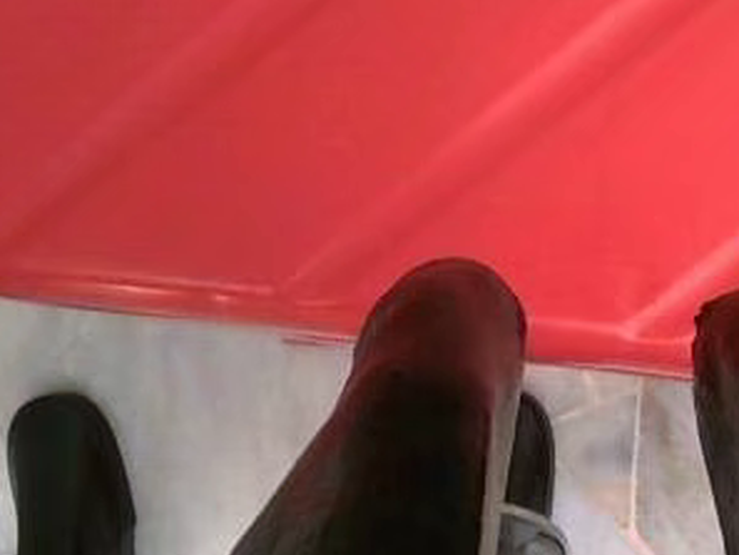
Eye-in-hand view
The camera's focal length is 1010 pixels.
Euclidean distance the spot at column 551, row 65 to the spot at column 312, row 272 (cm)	6.2
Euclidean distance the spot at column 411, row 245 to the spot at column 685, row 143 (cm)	5.7
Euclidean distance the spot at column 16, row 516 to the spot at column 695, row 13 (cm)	62.1
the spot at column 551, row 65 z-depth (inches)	7.5
